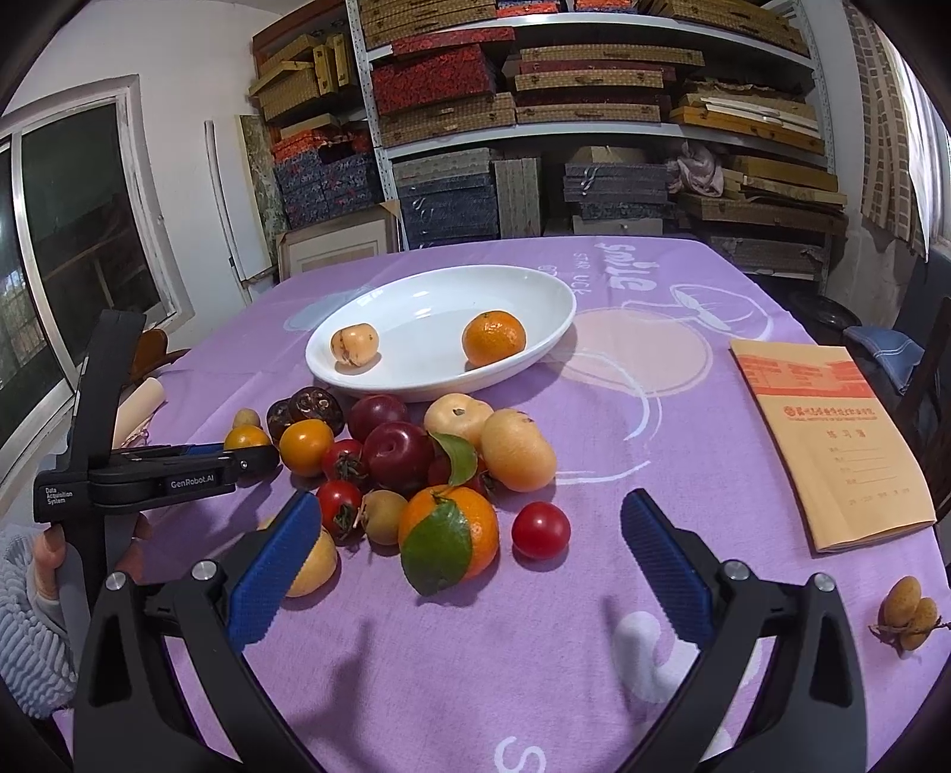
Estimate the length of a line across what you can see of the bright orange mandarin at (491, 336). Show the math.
Actual span ~ 4.7 cm
Opposite edges: (463, 348), (521, 324)
Apparent span = sqrt((521 - 463)**2 + (348 - 324)**2) = 63 px
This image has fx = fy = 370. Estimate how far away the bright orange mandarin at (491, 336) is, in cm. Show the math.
Distance = focal length * actual span / apparent span = 370 * 4.7 / 63 = 27.6 cm
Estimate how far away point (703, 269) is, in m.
0.447
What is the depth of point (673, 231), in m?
1.153
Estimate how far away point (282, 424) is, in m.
0.252
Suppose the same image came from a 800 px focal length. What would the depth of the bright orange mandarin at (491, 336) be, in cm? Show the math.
Distance = focal length * actual span / apparent span = 800 * 4.7 / 63 = 59.7 cm
